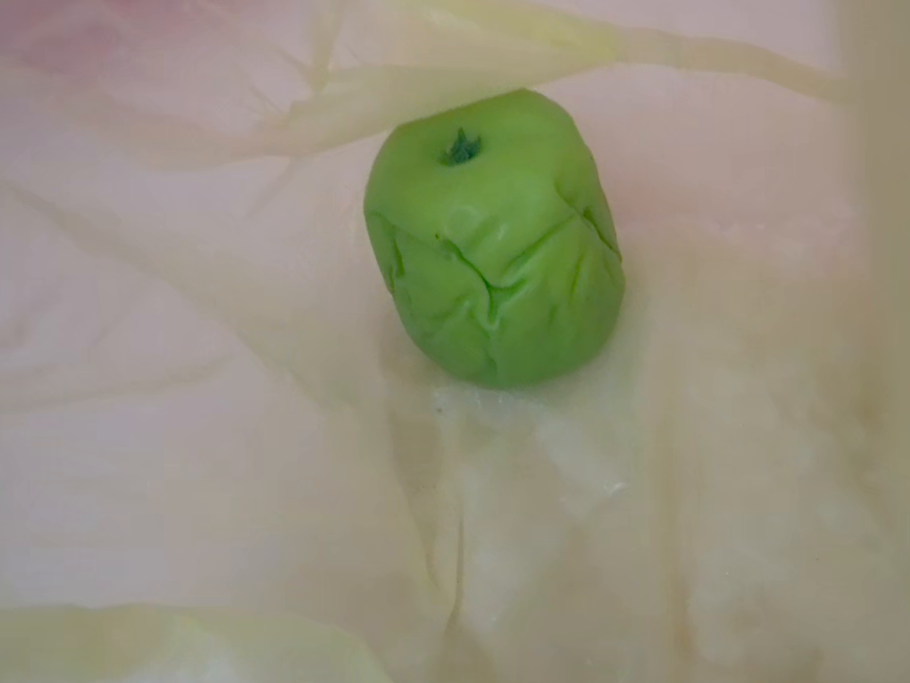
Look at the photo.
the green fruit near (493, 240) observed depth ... 18 centimeters
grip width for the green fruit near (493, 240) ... 7 centimeters
